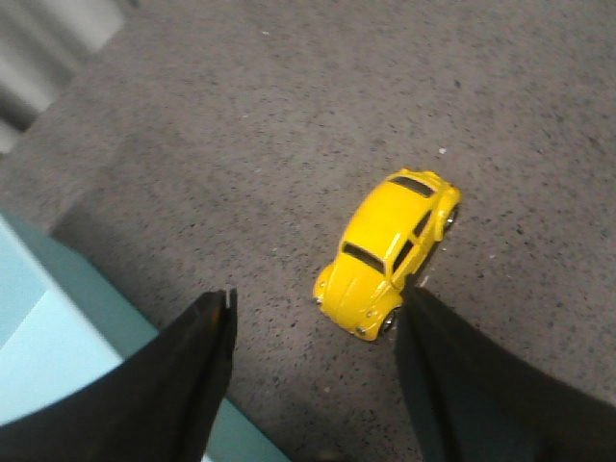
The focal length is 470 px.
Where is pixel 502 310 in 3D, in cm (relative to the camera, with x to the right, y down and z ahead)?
(10.3, 5.3, 25.1)

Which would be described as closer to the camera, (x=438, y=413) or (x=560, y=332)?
(x=438, y=413)

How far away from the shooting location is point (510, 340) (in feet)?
0.80

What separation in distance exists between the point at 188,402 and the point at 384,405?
190mm

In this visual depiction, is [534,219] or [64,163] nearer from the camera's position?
[534,219]

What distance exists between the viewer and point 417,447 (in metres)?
0.24

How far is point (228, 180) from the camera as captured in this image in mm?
366

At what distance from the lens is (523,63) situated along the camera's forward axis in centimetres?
31.4

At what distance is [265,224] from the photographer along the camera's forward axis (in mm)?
334

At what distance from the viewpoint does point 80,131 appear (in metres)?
0.47

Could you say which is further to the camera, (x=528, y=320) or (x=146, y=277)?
(x=146, y=277)

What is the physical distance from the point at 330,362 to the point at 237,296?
78 mm

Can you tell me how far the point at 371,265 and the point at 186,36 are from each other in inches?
13.29

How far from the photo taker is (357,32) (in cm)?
38.6

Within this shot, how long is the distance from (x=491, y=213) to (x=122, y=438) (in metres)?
0.25

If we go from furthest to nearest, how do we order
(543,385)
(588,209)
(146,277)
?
(146,277) > (588,209) > (543,385)

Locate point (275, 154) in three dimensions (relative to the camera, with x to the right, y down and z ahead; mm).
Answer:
(-25, -42, 360)

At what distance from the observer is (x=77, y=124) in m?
0.47

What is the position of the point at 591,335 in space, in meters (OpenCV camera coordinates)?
(0.137, 0.061, 0.231)

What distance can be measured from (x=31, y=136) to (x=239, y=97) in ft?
0.82

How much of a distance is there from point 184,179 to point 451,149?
210mm

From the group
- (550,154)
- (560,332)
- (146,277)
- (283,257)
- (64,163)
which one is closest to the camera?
(560,332)

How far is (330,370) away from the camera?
0.27 meters
